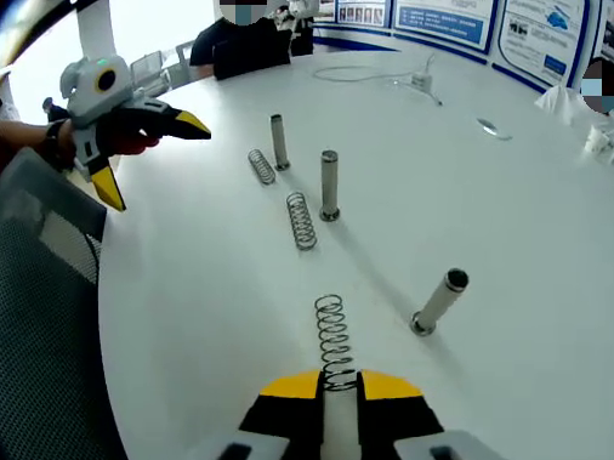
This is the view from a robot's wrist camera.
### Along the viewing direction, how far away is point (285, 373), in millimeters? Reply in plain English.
I'd say 129 mm.

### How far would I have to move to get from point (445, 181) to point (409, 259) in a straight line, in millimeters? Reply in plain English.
Somewhere around 116 mm.

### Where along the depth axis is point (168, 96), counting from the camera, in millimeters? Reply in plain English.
Point (168, 96) sits about 606 mm away.

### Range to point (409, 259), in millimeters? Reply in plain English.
174 mm or so.

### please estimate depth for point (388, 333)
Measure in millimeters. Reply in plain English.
139 mm from the camera.

